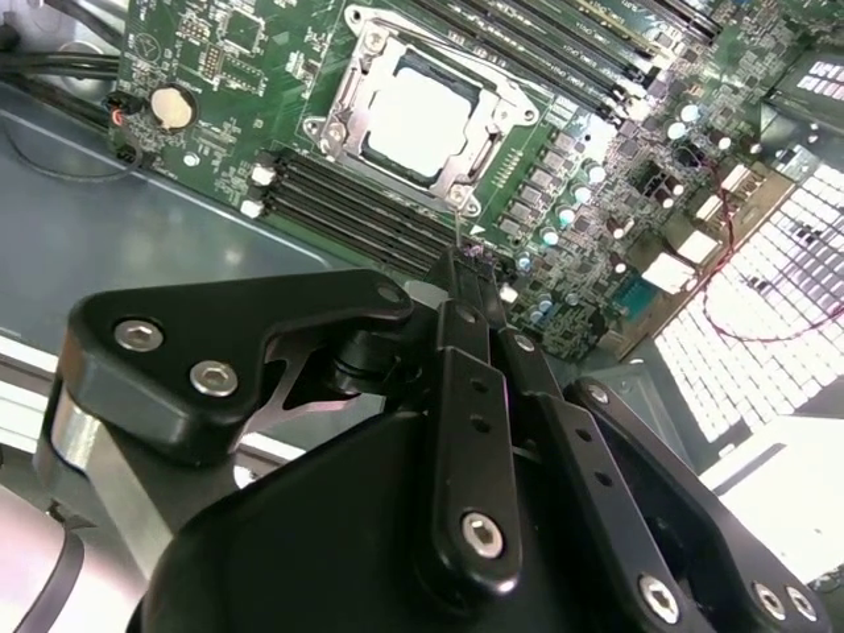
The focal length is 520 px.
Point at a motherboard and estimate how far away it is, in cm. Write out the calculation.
Pixel: (558, 137)
Endpoints: (174, 180), (758, 180)
Span in pixels = 758 − 174 = 584 px
Real span ≈ 30.3 cm
Distance = focal length × real span ÷ span in pixels = 520 × 30.3 ÷ 584 = 27.0 cm
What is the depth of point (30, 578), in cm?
31.4
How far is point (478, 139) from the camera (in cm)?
25.8
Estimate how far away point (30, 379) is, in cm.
16.7
